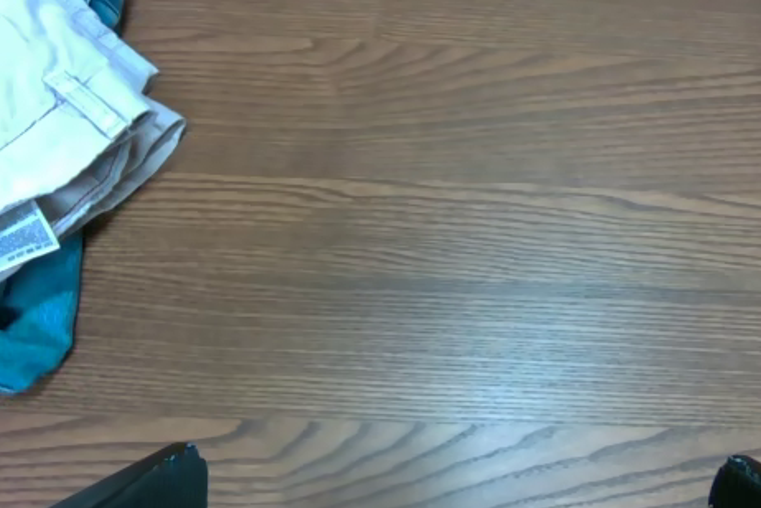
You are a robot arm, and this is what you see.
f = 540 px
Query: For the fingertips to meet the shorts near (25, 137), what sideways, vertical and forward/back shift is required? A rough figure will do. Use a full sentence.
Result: Travel 238 mm to the left, 17 mm up and 223 mm forward.
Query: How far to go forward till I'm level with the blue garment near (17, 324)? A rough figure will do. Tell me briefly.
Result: That'd be 187 mm.
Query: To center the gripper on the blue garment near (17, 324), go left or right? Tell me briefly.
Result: Left, that's it.
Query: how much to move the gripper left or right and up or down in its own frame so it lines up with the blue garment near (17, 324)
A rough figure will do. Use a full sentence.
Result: Move the gripper 251 mm to the left and 79 mm down.
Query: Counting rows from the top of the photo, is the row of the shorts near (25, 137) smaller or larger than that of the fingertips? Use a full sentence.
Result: The row number is smaller for the shorts near (25, 137).
